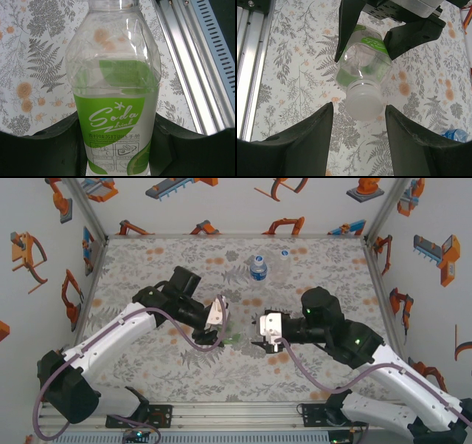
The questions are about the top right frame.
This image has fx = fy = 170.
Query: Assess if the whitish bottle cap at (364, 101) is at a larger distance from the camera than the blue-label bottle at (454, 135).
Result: No.
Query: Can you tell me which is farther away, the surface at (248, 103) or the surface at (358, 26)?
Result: Looks like the surface at (248, 103).
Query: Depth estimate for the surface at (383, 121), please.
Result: 18.3 inches or so.
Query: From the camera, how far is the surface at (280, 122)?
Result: Maybe 14.6 inches.
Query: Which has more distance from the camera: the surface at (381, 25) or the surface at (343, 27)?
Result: The surface at (381, 25), it's more distant.
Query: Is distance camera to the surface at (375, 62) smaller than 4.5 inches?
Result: No.
